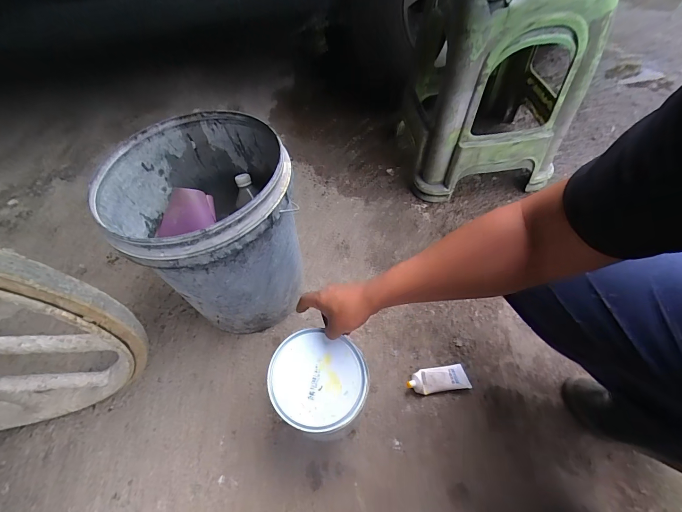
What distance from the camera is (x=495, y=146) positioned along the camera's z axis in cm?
82.4

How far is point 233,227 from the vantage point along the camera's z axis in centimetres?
44.5

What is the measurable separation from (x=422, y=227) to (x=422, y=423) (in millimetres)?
501

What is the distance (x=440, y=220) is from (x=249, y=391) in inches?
26.34

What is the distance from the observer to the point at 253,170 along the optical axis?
681 millimetres

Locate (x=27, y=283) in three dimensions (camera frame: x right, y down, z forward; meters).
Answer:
(-0.331, 0.029, 0.328)

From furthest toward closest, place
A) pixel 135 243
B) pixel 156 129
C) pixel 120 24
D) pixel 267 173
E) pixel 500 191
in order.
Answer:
pixel 120 24 > pixel 500 191 > pixel 267 173 > pixel 156 129 > pixel 135 243

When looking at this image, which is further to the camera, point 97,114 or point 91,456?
point 97,114

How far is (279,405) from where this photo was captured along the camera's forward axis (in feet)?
1.579

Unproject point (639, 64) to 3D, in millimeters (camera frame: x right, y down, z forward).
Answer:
(1270, -814, 1412)

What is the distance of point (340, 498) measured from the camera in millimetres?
560

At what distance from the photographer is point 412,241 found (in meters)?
0.876

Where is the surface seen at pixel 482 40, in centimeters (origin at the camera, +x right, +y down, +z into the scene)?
(28.1, -42.8, 65.4)

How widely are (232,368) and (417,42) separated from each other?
97.2cm

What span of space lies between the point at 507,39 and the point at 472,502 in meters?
0.868

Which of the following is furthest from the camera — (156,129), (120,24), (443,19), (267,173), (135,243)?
(120,24)

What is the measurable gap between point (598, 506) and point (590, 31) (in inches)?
34.62

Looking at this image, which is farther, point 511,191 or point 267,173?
point 511,191

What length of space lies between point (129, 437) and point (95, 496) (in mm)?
100

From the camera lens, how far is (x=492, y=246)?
358 millimetres

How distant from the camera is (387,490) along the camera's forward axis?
0.568m

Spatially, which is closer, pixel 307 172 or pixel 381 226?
pixel 381 226

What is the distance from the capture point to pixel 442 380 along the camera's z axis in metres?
0.651
